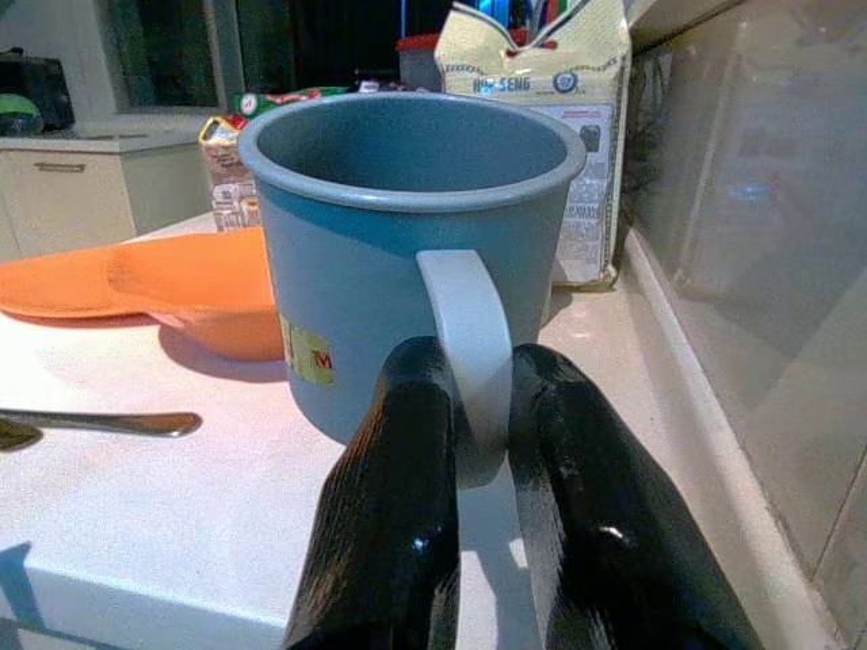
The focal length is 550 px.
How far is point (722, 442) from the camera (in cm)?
21.2
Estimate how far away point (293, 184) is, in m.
0.110
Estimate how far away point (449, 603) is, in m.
0.062
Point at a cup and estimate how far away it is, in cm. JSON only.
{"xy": [411, 206], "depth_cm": 10.1}
